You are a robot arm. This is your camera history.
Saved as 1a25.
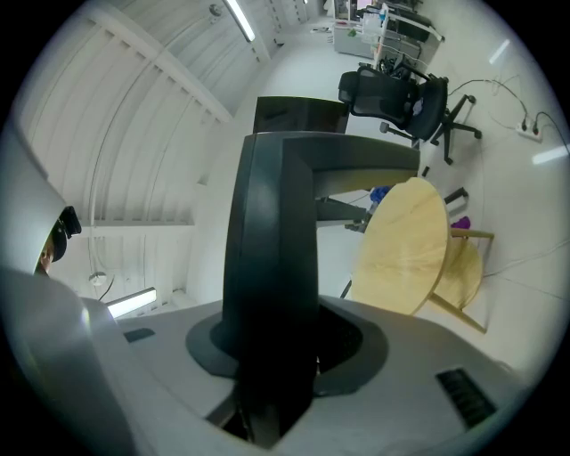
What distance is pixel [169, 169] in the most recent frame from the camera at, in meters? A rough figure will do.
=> 1.2 meters
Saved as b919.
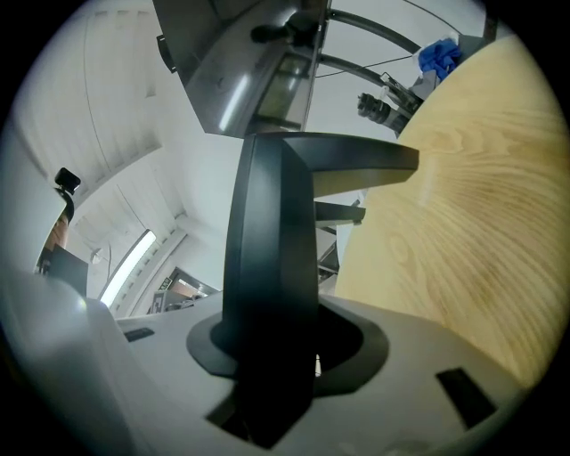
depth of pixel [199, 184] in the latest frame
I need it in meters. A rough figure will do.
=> 1.4 meters
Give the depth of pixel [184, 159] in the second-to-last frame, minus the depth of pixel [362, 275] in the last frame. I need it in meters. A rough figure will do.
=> 1.1 meters
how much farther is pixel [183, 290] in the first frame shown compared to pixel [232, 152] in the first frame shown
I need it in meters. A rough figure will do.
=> 0.3 meters
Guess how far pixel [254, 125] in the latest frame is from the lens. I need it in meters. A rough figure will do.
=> 0.6 meters
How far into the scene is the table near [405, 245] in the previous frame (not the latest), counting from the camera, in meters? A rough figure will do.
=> 0.3 meters
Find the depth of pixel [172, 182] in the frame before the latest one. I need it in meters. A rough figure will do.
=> 1.3 meters
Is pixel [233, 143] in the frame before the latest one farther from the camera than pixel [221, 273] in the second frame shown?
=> No
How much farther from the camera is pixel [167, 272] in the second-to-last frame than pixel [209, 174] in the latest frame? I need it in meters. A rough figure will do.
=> 0.3 meters
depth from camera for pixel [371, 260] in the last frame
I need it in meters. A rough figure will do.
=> 0.2 meters
